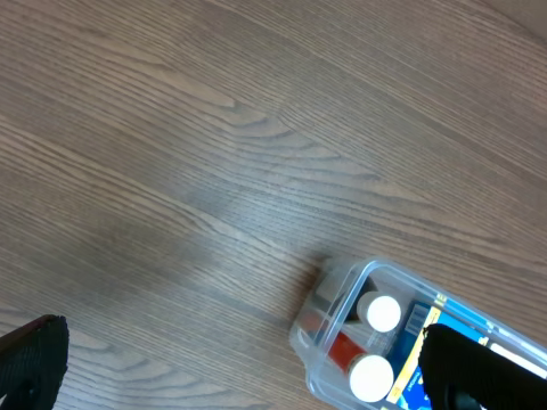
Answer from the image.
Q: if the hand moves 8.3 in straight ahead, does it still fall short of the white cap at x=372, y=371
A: no
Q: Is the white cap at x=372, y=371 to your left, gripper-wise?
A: no
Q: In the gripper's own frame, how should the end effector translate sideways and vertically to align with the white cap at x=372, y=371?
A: right 3.8 in, then down 6.2 in
